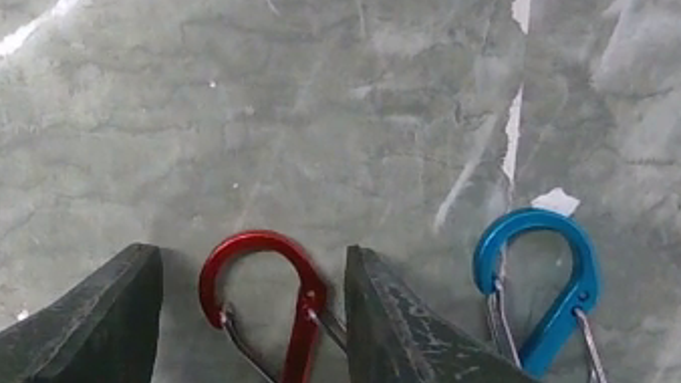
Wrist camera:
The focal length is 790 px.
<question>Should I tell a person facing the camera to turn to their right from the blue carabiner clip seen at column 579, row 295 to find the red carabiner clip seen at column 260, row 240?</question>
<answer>Yes</answer>
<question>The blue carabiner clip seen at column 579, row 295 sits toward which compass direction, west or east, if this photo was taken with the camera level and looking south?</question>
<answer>West</answer>
